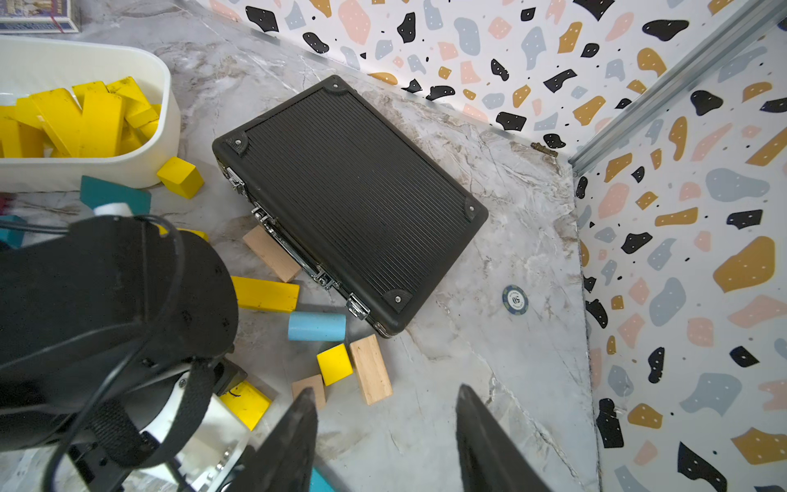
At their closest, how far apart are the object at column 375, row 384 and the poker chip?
7.8 inches.

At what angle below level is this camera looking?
62°.

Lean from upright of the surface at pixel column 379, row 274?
88°.

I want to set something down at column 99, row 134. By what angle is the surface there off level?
19°.

